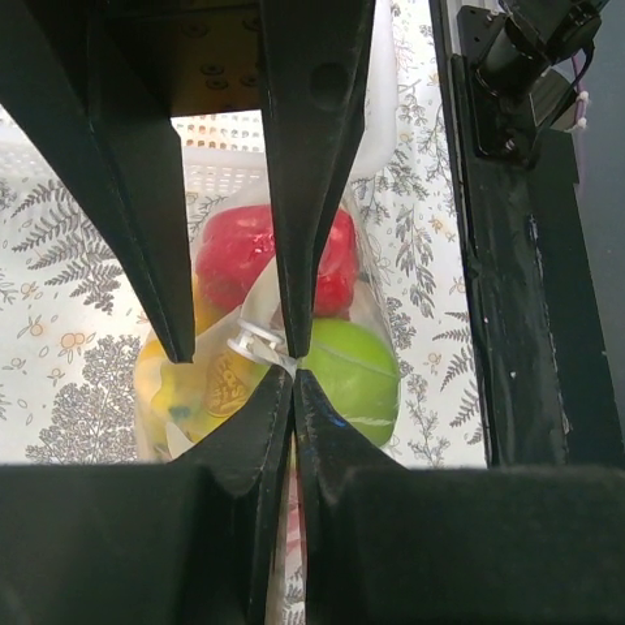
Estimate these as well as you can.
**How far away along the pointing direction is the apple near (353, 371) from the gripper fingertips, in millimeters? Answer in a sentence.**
The gripper's remaining advance to be level with the apple near (353, 371) is 49mm.

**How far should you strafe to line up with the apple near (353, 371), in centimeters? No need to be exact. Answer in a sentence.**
The side-to-side move that centers the gripper on the apple near (353, 371) is 3cm to the right.

